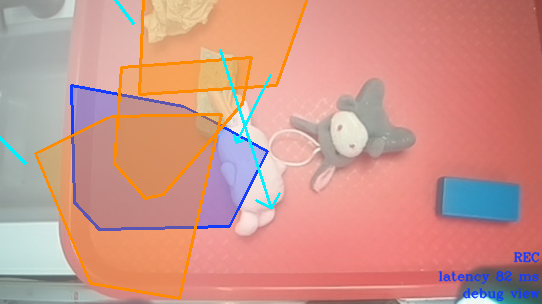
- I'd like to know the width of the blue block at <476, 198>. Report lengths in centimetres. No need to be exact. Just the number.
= 3
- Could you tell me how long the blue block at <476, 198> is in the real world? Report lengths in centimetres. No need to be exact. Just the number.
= 7
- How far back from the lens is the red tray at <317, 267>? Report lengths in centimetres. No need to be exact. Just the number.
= 30
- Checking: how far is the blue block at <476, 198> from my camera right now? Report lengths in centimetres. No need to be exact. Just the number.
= 29
